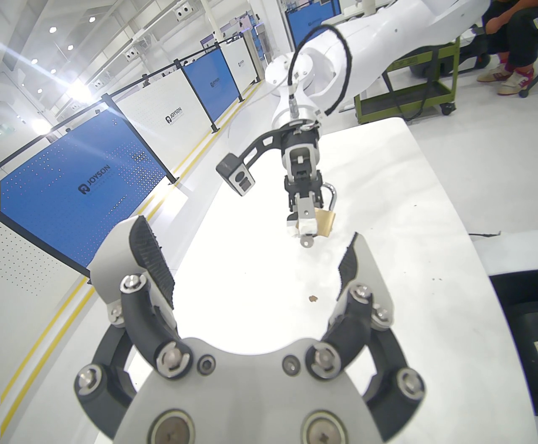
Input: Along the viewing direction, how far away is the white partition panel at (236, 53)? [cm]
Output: 389.9
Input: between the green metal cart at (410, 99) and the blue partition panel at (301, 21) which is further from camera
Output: blue partition panel
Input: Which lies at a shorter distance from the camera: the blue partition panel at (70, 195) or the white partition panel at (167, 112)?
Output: blue partition panel
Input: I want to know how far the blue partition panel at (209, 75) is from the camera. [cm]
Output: 336.6
